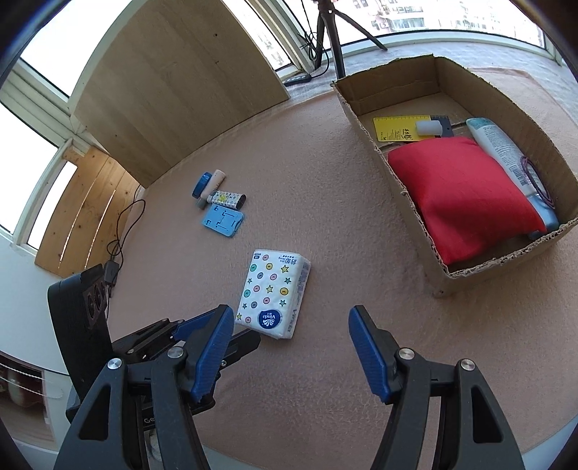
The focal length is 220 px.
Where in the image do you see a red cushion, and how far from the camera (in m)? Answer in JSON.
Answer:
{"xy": [466, 195], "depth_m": 0.104}

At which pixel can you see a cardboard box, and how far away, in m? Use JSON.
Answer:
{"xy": [397, 180], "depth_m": 0.130}

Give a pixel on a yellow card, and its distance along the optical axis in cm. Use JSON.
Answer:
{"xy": [397, 130], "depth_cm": 21.1}

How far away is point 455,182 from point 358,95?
19.8 centimetres

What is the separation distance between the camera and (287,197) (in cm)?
26.6

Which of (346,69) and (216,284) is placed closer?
(216,284)

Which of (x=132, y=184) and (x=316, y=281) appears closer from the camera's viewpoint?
(x=316, y=281)

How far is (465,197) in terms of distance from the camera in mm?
104

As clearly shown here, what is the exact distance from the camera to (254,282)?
0.670ft

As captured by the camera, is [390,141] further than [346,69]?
No

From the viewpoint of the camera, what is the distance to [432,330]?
0.456 ft

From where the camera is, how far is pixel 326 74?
0.361 meters

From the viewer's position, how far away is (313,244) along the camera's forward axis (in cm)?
22.3

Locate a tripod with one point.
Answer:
(332, 33)

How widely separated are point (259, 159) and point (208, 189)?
0.097 m

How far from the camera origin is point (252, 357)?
20.7 centimetres

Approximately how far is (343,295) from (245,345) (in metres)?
0.093

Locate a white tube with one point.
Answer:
[506,148]

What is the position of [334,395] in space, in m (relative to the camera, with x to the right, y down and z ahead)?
(0.037, 0.120, 0.155)

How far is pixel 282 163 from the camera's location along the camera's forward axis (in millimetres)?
297

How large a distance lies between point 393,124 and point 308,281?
212mm

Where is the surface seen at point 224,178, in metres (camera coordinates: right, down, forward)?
(-0.112, -0.124, 0.354)
